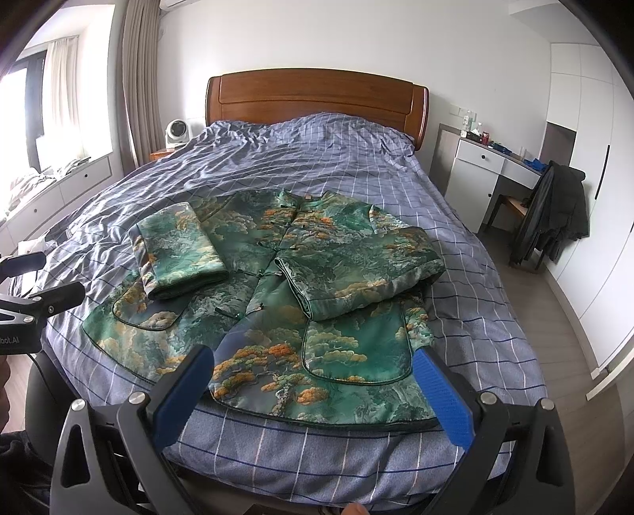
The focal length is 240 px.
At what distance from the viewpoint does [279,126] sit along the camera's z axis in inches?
60.43

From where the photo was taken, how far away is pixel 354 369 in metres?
0.274

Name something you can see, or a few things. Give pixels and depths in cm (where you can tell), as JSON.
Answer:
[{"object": "white desk", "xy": [487, 166], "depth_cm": 131.8}, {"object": "dark coat", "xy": [555, 206]}]

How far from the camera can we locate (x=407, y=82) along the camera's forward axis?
136.9 centimetres

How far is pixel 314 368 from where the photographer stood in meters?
0.272

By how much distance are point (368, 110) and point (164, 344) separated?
1.973m

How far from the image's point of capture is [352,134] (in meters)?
1.376

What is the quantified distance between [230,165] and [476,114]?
208.5 centimetres

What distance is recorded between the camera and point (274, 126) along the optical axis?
1.562 m

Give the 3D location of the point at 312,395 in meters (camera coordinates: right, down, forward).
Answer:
(0.002, 0.135, 0.247)

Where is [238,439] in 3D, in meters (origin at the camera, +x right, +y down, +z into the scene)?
(-0.085, 0.196, 0.230)

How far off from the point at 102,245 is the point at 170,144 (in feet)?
6.321

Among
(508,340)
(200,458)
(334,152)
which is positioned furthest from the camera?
(334,152)

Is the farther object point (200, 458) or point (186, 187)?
point (186, 187)

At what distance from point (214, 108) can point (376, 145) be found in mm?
1448

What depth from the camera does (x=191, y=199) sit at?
0.668 metres

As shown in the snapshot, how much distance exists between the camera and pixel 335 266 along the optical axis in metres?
0.418

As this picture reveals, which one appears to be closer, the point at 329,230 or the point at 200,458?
the point at 200,458
